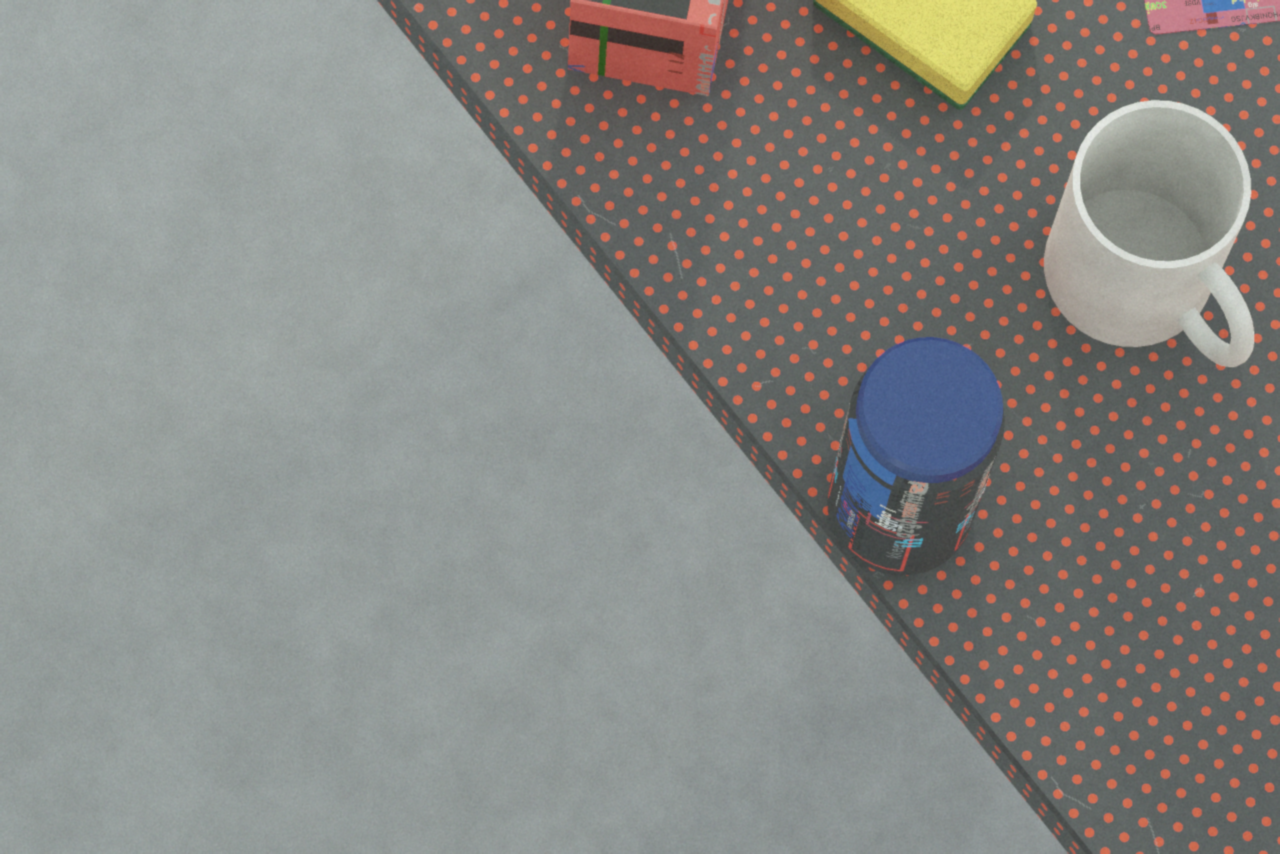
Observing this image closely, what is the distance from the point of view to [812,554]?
294.6cm

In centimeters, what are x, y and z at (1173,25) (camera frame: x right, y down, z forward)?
(24.5, -18.4, 204.7)

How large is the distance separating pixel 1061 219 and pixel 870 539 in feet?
0.541

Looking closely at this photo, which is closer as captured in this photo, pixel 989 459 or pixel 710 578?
pixel 989 459

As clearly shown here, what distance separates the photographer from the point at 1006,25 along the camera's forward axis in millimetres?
2017

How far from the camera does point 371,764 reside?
289.4 centimetres

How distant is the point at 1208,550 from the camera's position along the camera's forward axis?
1973 mm

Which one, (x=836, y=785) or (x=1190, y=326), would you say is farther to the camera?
(x=836, y=785)

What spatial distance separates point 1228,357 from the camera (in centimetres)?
194.5

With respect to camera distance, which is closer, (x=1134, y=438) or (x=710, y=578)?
(x=1134, y=438)

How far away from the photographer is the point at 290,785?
9.476ft

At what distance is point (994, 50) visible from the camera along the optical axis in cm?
201.3

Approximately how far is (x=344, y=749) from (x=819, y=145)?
974 millimetres

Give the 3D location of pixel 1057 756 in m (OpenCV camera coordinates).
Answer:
(0.182, 0.143, 1.943)

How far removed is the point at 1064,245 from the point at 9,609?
3.784 ft

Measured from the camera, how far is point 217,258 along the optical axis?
2.995 metres

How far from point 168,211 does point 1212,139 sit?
1213mm
